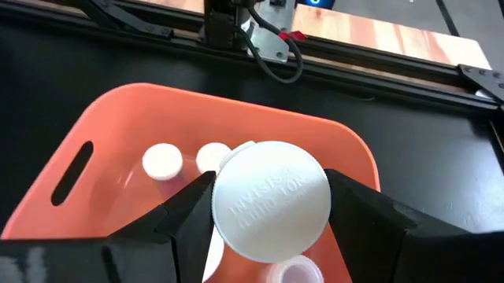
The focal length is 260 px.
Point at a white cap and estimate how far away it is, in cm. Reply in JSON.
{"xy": [272, 191], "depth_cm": 9.1}
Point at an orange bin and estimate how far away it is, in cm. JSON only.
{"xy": [144, 115], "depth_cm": 20.0}
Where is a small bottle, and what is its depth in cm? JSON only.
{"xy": [298, 270], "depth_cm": 14.6}
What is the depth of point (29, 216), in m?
0.146
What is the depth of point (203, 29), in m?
0.309
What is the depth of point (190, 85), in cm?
28.8
